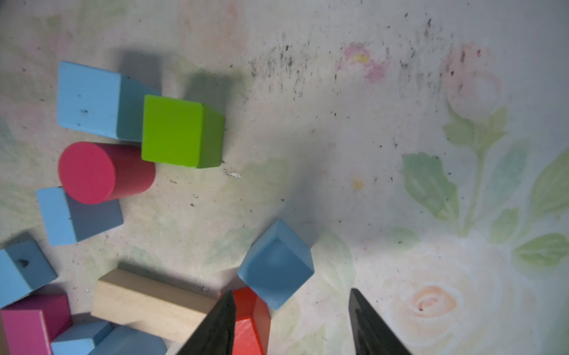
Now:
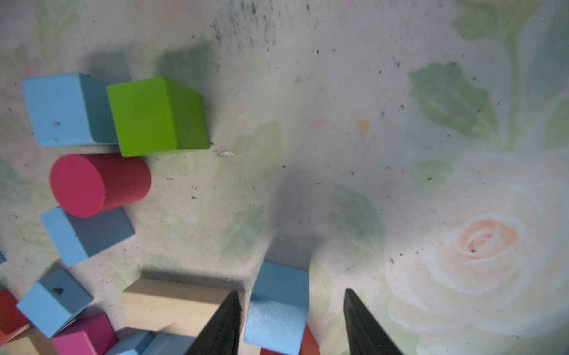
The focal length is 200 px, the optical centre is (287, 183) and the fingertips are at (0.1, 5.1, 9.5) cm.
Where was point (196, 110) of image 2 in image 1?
[219, 134]
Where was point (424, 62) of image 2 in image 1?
[415, 149]
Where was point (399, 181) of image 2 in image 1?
[376, 238]
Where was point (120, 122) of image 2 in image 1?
[149, 130]
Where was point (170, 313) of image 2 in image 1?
[142, 310]
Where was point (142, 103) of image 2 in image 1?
[176, 120]
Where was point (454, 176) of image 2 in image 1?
[419, 245]
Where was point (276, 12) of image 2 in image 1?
[308, 71]
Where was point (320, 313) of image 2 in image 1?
[283, 337]
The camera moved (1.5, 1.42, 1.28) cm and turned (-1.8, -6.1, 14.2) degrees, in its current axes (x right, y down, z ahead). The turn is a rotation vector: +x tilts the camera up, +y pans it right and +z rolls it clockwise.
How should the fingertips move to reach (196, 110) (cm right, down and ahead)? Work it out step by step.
Match in image 1: (219, 134)
Lens distortion: small
Corrected for the turn = (219, 134) rotated by (1.8, 6.1, -14.2) degrees = (231, 144)
Parallax in x = 231 - 196 = 35 px
Pixels from centre = 231 - 287 = -56 px
Depth = (focal length * move right - pixels from centre * move ahead) / parallax = (200 * 1.5 - (-56) * 1.28) / 35 = (300 - (-71.68)) / 35 = 371.68 / 35 = 10.6 cm
Right of the camera ≈ -4.8 cm
Down from the camera ≈ -3.6 cm
Offset = (right, down, depth) - fingertips = (-4.8, -3.6, 10.6) - (0.1, 5.1, 9.5) = (-4.9, -8.7, 1.1) cm
Between the fingers? no
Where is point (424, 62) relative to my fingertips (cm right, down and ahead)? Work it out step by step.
Match in image 1: (415, 149)
Lens distortion: small, but non-square pixels can throw off triangulation
Estimated depth ≈ 10.4 cm
Right of the camera ≈ 7.1 cm
Down from the camera ≈ -5.9 cm
Offset = (right, down, depth) - fingertips = (7.1, -5.9, 10.4) - (0.1, 5.1, 9.5) = (7.0, -11.0, 0.9) cm
Between the fingers? no
